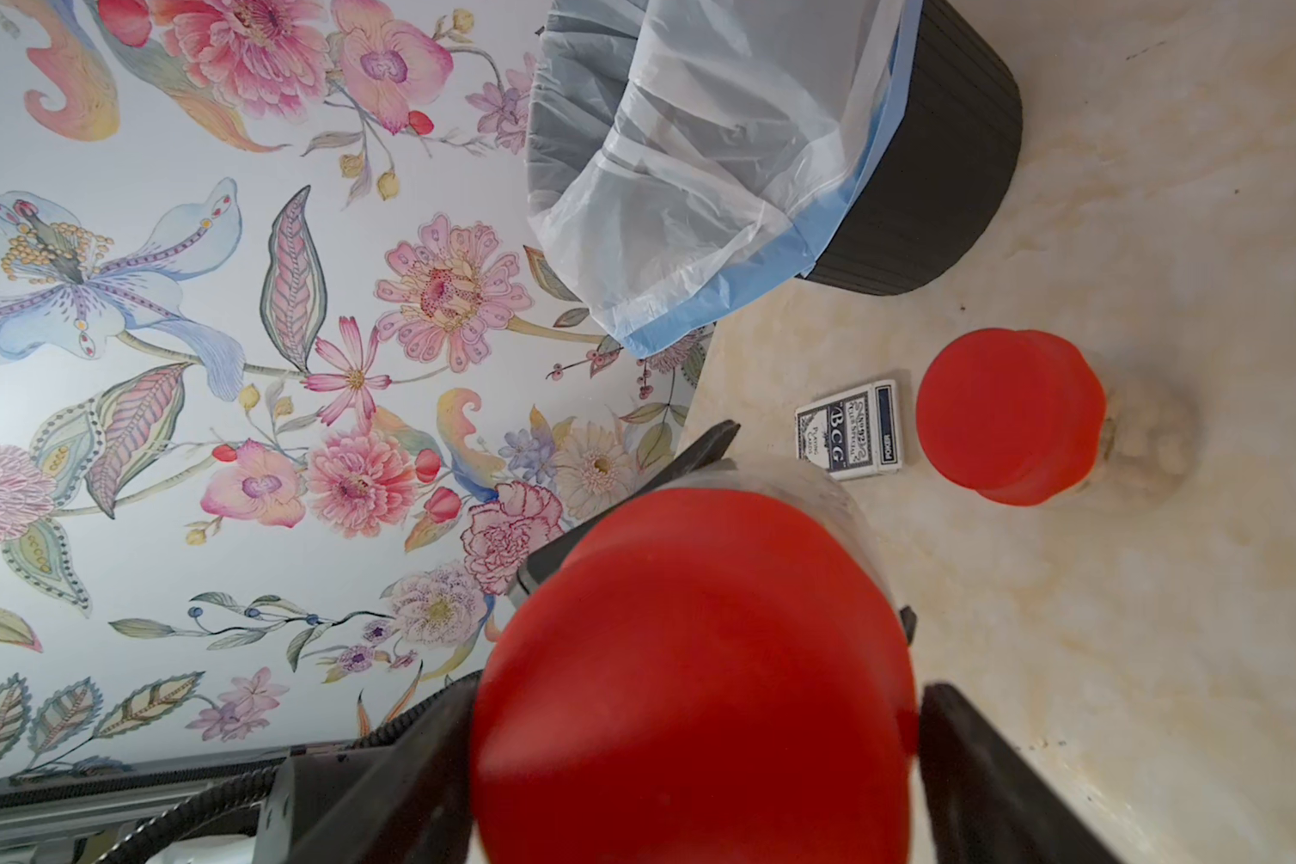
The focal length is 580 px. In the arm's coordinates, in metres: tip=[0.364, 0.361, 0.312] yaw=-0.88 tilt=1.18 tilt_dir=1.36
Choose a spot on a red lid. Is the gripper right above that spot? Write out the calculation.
Red lid: at (689, 708)
Where the gripper would land: (704, 728)
Gap right in the image ≈ 0.018 m, after correcting for the viewing angle (in raw pixels, the point is left of the landing spot)
Gap up in the image ≈ 0.005 m
Image right, in the arm's axes = (cos(yaw), sin(yaw)) = (cos(-0.88), sin(-0.88)) = (0.637, -0.771)
Image up, in the arm's axes = (-sin(yaw), cos(yaw)) = (0.771, 0.637)
Move = gap right × image right + gap up × image up = 0.018 × (0.637, -0.771) + 0.005 × (0.771, 0.637) = (0.015, -0.011) m
New position = tip + move = (0.364, 0.361) + (0.015, -0.011) = (0.379, 0.350) m
Distance to move = √(0.015² + (-0.011)²) = 0.019 m
Lined up (within 0.02 m)? 0.019 < 0.02, so yes
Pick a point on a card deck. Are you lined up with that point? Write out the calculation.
Card deck: at (851, 437)
Where the gripper would land: (704, 728)
Gap right in the image ≈ -0.213 m, after correcting for the viewing angle (in raw pixels, the point is right of the landing spot)
Gap up in the image ≈ 0.145 m
Image right, in the arm's axes = (cos(yaw), sin(yaw)) = (cos(-0.88), sin(-0.88)) = (0.637, -0.771)
Image up, in the arm's axes = (-sin(yaw), cos(yaw)) = (0.771, 0.637)
Move = gap right × image right + gap up × image up = -0.213 × (0.637, -0.771) + 0.145 × (0.771, 0.637) = (-0.024, 0.257) m
New position = tip + move = (0.364, 0.361) + (-0.024, 0.257) = (0.340, 0.618) m
Distance to move = √((-0.024)² + 0.257²) = 0.258 m
Lined up (within 0.02 m)? 0.258 ≥ 0.02, so no
